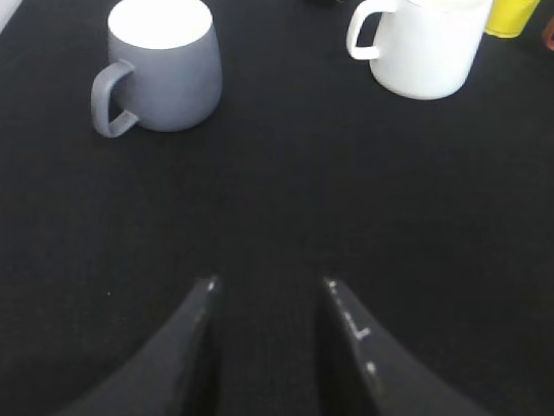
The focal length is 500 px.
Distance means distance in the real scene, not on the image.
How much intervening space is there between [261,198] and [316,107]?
0.115 meters

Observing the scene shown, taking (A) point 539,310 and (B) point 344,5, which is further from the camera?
(B) point 344,5

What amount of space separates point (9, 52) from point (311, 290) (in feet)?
1.178

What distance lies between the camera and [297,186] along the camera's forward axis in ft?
1.234

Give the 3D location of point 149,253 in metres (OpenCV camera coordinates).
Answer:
(-0.084, 0.030, 0.330)

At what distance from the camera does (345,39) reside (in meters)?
0.507

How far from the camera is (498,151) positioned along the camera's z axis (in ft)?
1.363

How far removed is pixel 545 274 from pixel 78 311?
29.8 cm

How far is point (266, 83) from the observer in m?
0.453

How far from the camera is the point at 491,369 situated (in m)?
0.299

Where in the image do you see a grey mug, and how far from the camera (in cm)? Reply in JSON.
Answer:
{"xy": [164, 62], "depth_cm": 35.5}

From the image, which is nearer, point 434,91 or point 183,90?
point 183,90

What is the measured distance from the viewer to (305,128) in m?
0.418

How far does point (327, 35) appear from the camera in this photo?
0.510 m

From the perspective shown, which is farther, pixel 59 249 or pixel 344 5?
pixel 344 5

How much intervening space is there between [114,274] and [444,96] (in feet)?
1.059

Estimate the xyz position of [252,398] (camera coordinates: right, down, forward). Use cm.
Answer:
(-1.3, 10.2, 27.8)

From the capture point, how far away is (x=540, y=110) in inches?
17.86
